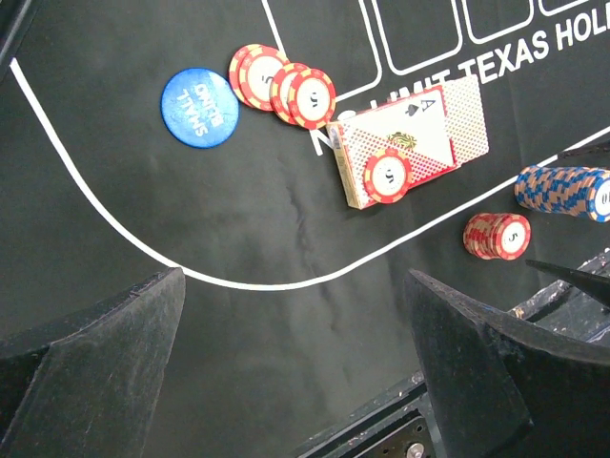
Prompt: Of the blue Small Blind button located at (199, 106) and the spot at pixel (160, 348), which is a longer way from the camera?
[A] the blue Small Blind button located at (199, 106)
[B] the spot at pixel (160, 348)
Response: [A]

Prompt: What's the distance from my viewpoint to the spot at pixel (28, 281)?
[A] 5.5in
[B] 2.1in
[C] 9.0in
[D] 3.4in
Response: [C]

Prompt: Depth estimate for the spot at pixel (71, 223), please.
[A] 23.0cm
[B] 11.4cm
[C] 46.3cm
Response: [A]

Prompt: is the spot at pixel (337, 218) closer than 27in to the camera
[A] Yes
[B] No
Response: [A]

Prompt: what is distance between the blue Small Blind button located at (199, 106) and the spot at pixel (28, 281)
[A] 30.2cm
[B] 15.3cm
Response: [B]

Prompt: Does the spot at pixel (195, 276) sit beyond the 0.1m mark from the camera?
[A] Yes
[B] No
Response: [A]

